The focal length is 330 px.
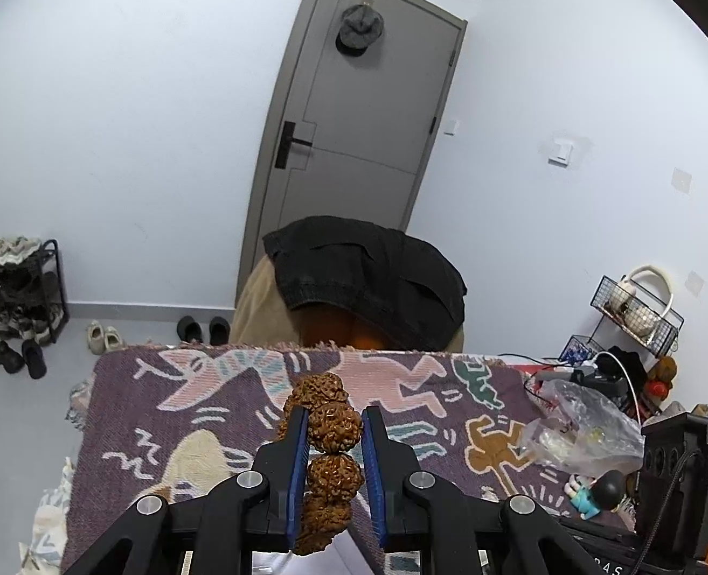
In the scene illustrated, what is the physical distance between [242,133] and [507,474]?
61.83 inches

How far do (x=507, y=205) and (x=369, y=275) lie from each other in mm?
849

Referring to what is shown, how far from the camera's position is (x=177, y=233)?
145.4 centimetres

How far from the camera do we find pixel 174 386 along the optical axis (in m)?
0.379

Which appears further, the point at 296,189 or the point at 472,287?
the point at 296,189

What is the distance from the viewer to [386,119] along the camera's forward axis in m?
1.565

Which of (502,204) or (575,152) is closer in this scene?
(575,152)

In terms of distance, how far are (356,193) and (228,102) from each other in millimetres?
806

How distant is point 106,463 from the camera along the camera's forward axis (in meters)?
0.242

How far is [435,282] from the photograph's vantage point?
74.9 centimetres

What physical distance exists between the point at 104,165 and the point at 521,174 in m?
1.807

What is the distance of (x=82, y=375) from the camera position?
1091 mm

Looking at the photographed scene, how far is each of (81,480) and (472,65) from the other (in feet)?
6.667

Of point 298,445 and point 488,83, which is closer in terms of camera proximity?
point 298,445

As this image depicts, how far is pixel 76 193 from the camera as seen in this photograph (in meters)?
1.127

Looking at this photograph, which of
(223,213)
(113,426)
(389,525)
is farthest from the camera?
(223,213)

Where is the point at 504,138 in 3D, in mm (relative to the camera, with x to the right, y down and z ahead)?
(656, -670, 1246)

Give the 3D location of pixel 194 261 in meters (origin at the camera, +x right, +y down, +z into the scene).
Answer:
(-0.806, -0.151, 1.556)

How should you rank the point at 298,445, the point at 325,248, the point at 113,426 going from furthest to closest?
the point at 325,248
the point at 113,426
the point at 298,445

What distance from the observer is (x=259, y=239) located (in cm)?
162.8

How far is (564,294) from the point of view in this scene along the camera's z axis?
0.971m

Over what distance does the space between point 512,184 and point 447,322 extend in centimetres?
82.6

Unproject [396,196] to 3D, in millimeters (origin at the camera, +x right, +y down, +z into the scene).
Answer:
(238, -509, 1802)
